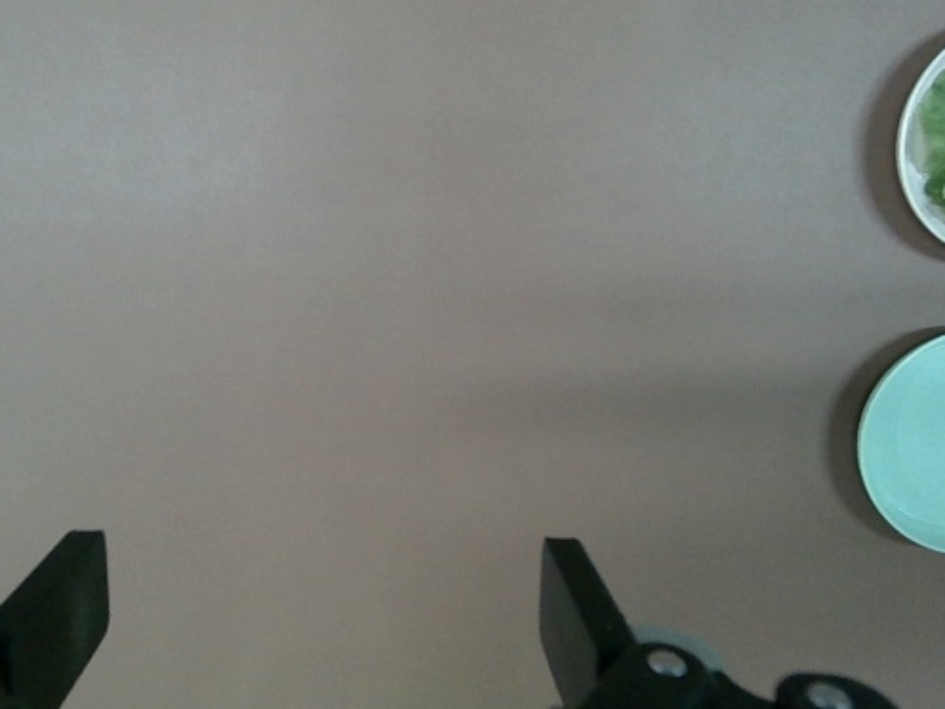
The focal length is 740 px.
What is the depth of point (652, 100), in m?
0.61
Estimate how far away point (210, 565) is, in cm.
66.5
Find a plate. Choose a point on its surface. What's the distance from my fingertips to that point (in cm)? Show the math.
Where the fingertips would meet: pixel (325, 573), depth: about 16.4 cm
Plate: pixel (919, 420), depth: about 62.9 cm
Forward = object depth - fingertip depth = 62.9 - 16.4 = 46.5 cm
Right of the fingertips: about 48.1 cm
Down from the fingertips: about 4.6 cm
Total distance = sqrt(forward^2 + right^2 + down^2) = sqrt(46.5^2 + 48.1^2 + 4.6^2) = 67.1 cm
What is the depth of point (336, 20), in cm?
60.3
